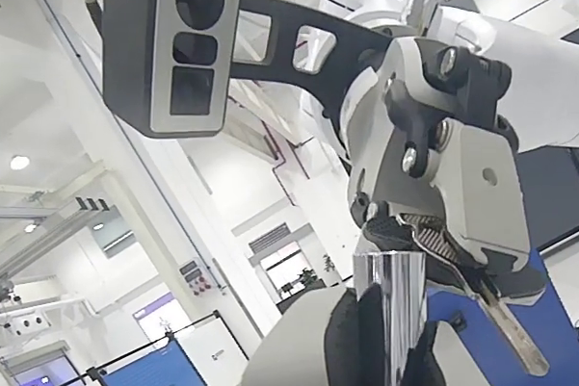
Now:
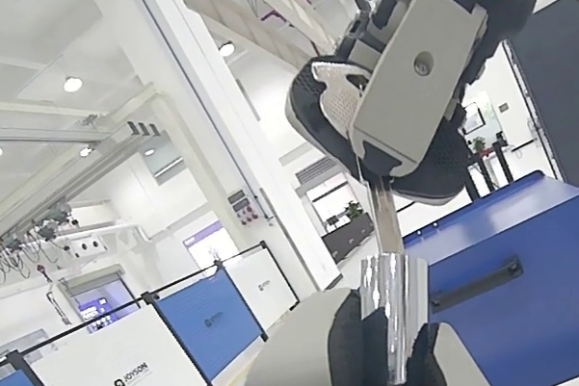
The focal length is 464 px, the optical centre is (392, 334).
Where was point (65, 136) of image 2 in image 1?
[9, 212]
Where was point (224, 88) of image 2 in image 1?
[176, 164]
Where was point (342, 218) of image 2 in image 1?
[296, 285]
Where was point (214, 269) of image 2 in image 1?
[165, 340]
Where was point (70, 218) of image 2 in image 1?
[12, 295]
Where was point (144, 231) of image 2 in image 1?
[92, 305]
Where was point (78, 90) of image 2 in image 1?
[25, 167]
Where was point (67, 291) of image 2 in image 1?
[7, 370]
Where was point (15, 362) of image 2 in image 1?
out of view
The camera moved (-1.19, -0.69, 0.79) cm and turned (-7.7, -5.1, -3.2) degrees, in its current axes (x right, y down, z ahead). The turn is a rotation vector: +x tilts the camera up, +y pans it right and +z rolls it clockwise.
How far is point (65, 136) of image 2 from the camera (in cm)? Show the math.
Match in image 1: (9, 212)
Lens distortion: too large to triangulate
Estimated depth ≈ 564.5 cm
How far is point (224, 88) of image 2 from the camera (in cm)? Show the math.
Match in image 1: (176, 164)
Lens distortion: too large to triangulate
Estimated depth ≈ 582.3 cm
